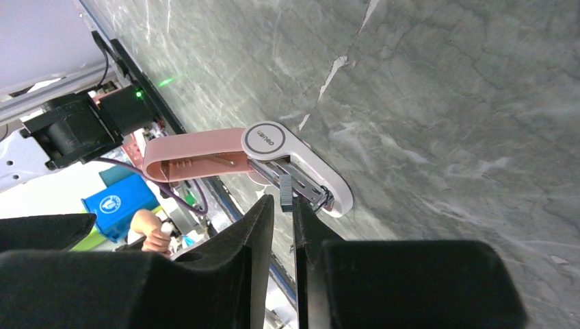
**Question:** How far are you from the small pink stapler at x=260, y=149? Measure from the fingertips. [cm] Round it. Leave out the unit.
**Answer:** 3

